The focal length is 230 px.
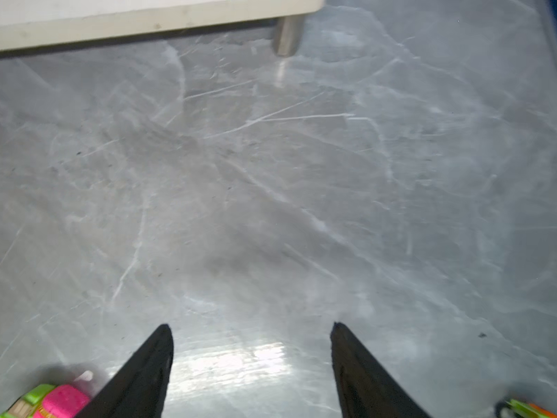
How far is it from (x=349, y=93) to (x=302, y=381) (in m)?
0.24

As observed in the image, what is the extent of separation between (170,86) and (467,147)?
27.9cm

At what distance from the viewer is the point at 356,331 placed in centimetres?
20.5

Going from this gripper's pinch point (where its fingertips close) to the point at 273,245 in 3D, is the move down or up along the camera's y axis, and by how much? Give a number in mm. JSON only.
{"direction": "up", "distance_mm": 19}

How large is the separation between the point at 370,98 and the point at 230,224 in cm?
17.1

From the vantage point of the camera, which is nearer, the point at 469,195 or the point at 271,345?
the point at 271,345

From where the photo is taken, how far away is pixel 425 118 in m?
0.24

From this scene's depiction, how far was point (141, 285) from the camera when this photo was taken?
180mm

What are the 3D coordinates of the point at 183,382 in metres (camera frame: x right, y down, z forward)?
(-0.075, 0.127, 0.179)

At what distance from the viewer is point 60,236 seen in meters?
0.17

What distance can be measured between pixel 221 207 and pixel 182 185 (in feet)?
0.12

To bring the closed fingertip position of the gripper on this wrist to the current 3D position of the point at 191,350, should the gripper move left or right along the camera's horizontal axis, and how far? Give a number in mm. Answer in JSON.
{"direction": "left", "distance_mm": 57}

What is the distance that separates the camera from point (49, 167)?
17.6cm

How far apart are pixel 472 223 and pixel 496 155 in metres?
0.07

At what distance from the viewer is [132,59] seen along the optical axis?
197mm

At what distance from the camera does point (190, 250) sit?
7.44 inches

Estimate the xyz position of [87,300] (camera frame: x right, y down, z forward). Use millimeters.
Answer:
(-153, 69, 172)

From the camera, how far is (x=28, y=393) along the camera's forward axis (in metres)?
0.14

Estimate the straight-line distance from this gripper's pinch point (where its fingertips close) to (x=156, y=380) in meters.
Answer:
0.04

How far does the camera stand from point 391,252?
0.22 m

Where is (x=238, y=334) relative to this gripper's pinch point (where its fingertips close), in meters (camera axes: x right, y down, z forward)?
(-0.021, 0.047, 0.094)

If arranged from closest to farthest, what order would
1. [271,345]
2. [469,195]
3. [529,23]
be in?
[271,345]
[469,195]
[529,23]

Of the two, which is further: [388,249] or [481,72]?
[481,72]

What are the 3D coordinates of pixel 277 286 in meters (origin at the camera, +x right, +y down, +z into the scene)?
(-0.002, 0.060, 0.198)

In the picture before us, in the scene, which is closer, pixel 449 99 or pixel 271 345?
pixel 271 345

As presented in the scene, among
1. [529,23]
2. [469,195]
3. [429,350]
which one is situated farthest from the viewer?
[529,23]

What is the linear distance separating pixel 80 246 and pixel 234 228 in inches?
4.99
